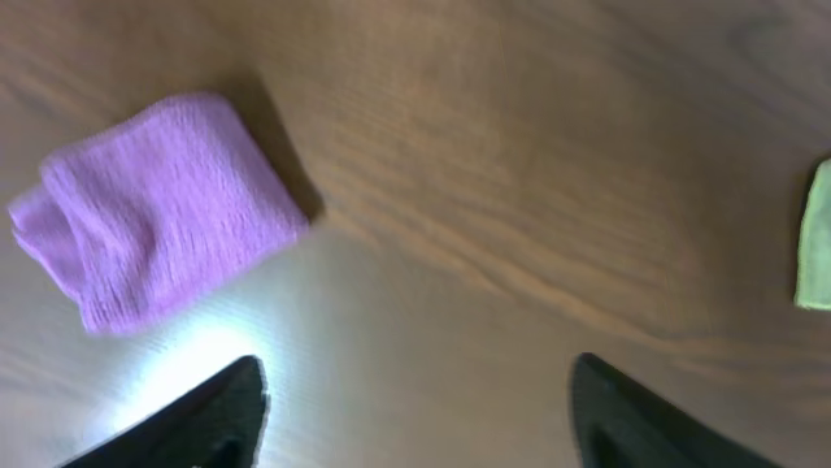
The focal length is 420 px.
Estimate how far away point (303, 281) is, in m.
0.306
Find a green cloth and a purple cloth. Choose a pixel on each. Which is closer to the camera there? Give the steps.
Green cloth: at (812, 298), depth: about 33.3 cm
Purple cloth: at (160, 208), depth: about 26.0 cm
Comparison: 26.0 < 33.3
Closer to the camera: purple cloth
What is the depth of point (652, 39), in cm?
32.1
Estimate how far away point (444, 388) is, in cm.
31.9
